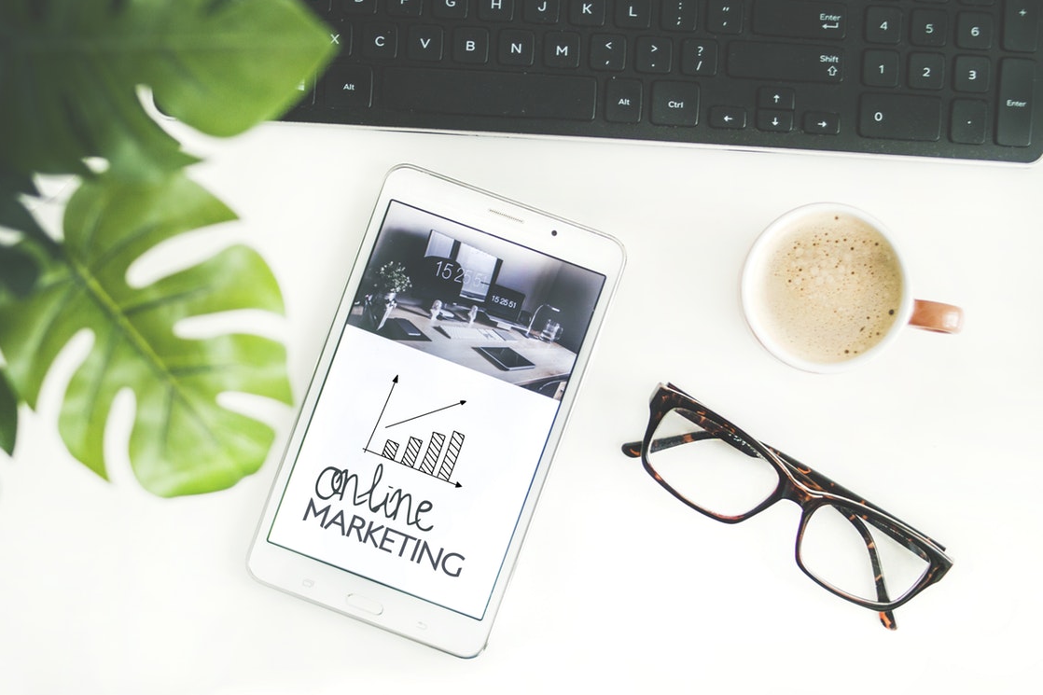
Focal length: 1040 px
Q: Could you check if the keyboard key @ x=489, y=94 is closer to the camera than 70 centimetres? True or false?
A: true
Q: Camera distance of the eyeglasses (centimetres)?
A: Its depth is about 44.2 centimetres.
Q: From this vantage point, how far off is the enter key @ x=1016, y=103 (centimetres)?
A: Looks like 42.2 centimetres.
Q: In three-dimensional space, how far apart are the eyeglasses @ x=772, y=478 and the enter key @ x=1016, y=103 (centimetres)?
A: About 18.1 centimetres apart.
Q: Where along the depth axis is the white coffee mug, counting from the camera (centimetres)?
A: It's about 43.1 centimetres away.
